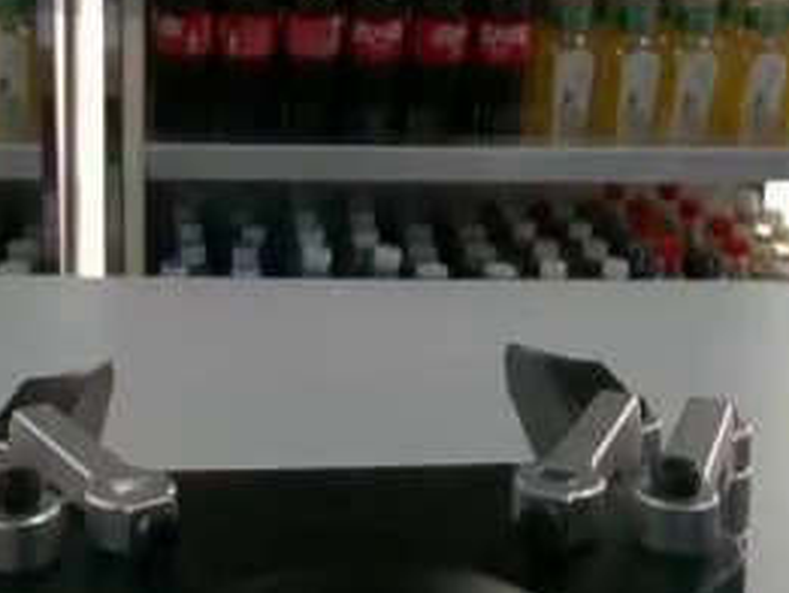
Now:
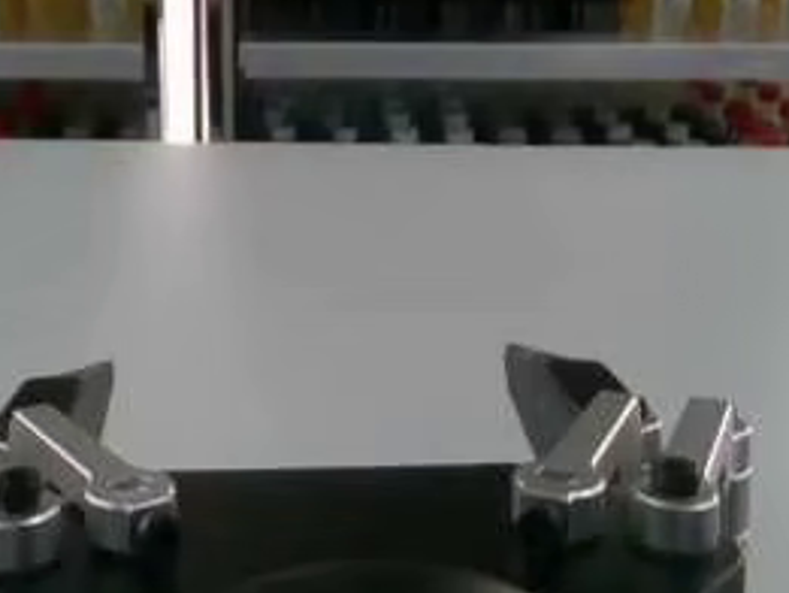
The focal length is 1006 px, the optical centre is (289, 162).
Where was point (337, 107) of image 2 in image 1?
[245, 202]
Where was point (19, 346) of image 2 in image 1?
out of view
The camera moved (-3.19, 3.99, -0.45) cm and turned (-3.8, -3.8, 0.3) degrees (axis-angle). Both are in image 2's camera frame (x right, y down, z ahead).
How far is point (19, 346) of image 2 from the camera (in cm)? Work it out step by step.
Same point in image 1: out of view, so can't triangulate
Depth by eye ~ 38.8 cm
